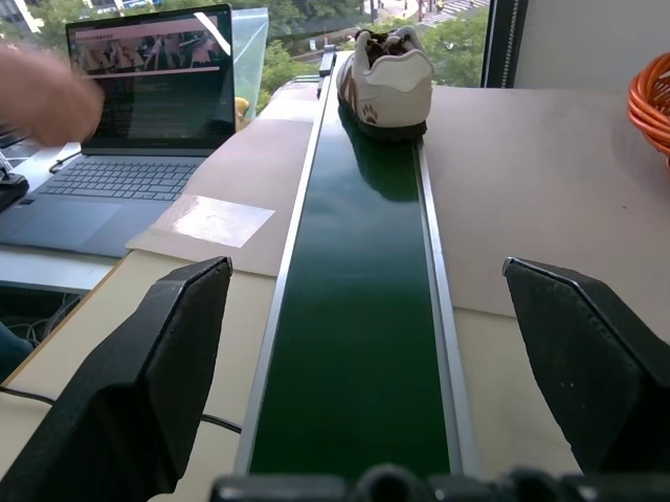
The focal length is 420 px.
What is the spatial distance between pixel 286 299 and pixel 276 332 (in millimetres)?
17

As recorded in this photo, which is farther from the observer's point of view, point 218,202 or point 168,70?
point 168,70

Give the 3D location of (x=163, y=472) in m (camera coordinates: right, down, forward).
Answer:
(-0.028, 0.036, 0.067)

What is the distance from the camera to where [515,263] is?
0.101m

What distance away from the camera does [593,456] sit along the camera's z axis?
2.71 inches

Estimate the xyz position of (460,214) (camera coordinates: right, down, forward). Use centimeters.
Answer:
(8.5, -2.6, 28.6)

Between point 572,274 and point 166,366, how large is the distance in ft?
0.255

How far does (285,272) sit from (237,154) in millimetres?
237

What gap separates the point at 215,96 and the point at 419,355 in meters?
0.536

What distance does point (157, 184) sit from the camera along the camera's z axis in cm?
52.6

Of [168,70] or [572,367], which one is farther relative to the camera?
[168,70]

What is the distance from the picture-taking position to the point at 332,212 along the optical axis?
8.96 inches

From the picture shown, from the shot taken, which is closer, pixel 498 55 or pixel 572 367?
pixel 572 367

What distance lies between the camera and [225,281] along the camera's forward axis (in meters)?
0.099

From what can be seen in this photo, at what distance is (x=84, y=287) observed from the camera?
0.380 metres

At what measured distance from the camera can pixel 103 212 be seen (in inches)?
19.05

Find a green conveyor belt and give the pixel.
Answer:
(361,313)

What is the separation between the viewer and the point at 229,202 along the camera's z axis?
33.4cm
